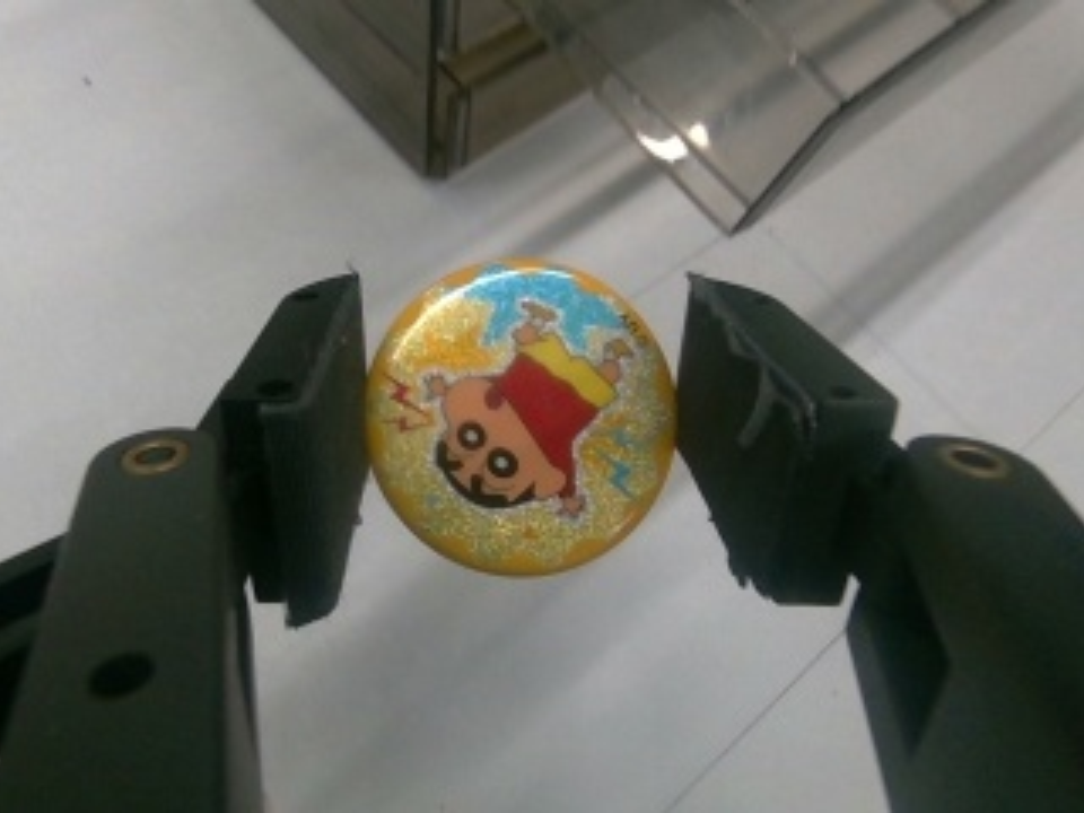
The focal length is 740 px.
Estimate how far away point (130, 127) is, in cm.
20.3
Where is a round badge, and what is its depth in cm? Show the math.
Position in the image: (519, 384)
Edges: (519, 262), (519, 574)
Size in pixels = 574 - 262 = 312 px
Real size: about 3.9 cm
Depth = focal length * real size / size in pixels = 740 * 3.9 / 312 = 9.2 cm
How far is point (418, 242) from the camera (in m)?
0.196
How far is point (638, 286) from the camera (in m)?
0.197
